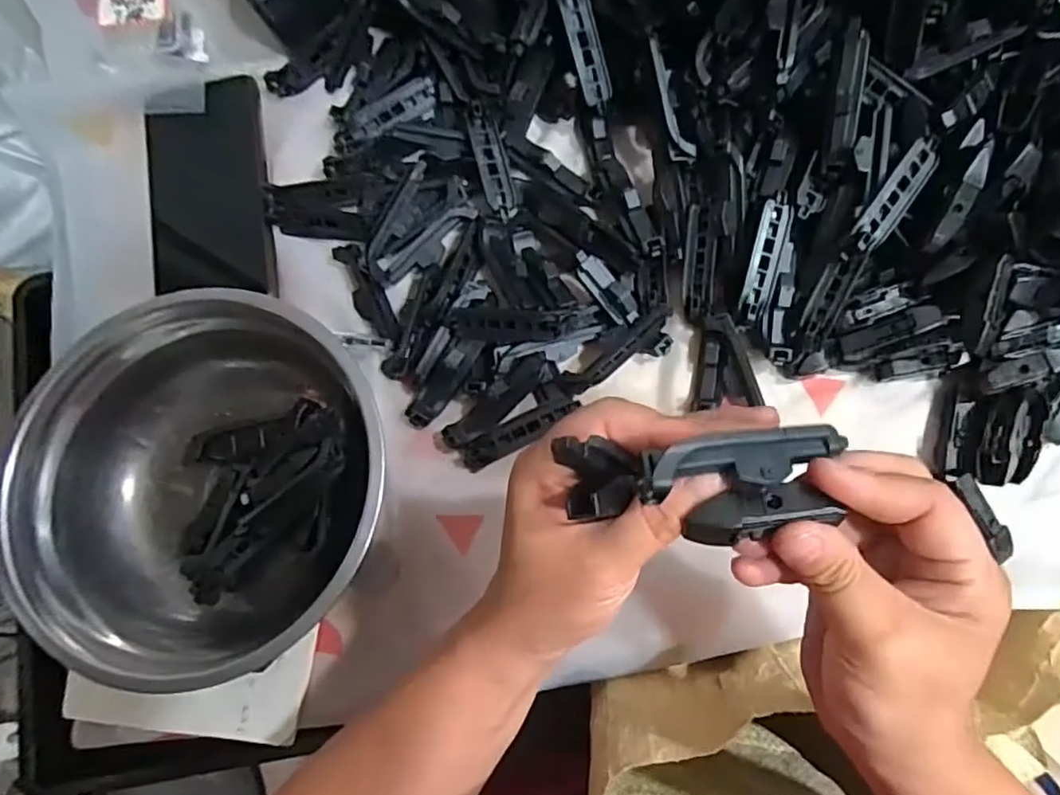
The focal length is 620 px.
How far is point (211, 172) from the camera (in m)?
0.41
